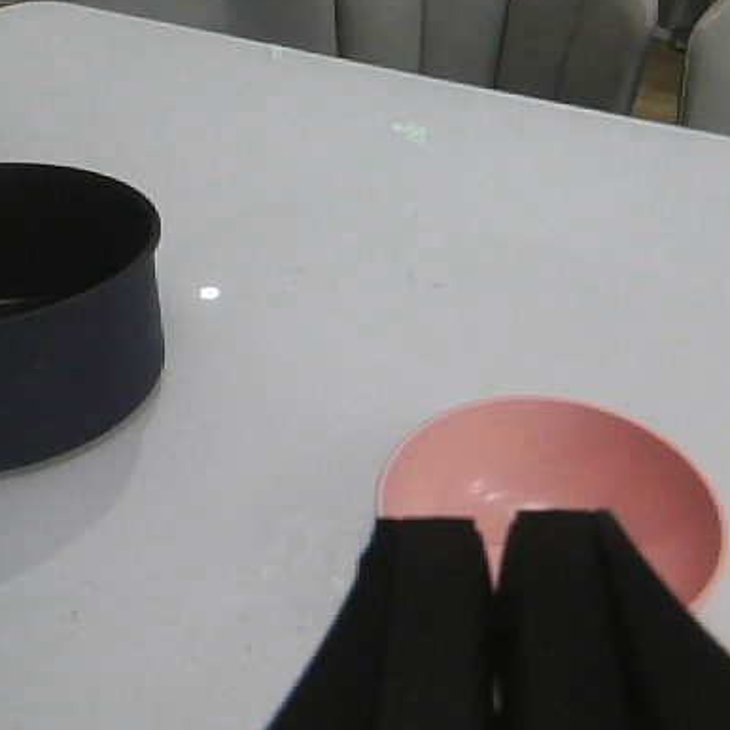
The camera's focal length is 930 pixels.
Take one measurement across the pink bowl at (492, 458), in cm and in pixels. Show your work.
Actual size ≈ 13.2 cm
Edge pixels: (387, 466), (724, 518)
Size in the image = sqrt((724 - 387)^2 + (518 - 466)^2) = 341 px
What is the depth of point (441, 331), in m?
0.554
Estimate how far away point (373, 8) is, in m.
1.371
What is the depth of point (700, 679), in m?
0.084
